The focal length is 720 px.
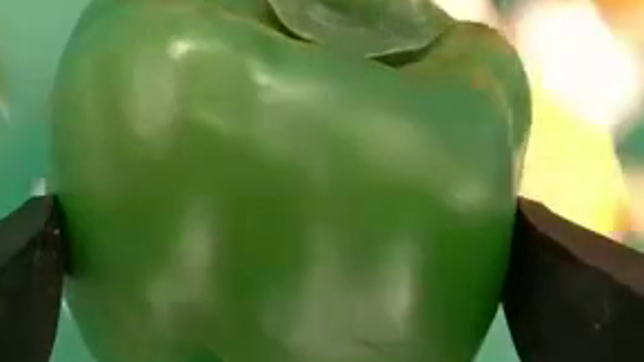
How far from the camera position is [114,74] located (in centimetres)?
8.9

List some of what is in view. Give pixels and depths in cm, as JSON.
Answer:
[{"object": "green pepper", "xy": [287, 207], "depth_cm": 8.9}]

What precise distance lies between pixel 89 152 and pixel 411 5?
0.164ft

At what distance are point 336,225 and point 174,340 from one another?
0.093 ft

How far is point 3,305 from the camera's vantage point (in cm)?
7.8

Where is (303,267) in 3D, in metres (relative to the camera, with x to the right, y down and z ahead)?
(-0.003, 0.010, 0.091)

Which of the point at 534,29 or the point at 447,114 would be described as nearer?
the point at 447,114

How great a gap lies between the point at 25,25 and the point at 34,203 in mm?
180

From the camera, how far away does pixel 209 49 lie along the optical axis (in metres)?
0.087

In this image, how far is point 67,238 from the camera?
0.100 metres

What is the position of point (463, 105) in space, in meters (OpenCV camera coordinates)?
(0.017, -0.010, 0.094)

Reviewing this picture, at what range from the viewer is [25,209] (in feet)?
0.310

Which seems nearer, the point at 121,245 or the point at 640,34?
the point at 121,245

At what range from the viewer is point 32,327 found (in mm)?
88

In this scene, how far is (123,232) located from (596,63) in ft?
0.869

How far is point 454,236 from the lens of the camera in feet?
0.303

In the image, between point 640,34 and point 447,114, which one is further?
point 640,34

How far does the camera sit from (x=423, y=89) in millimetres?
92
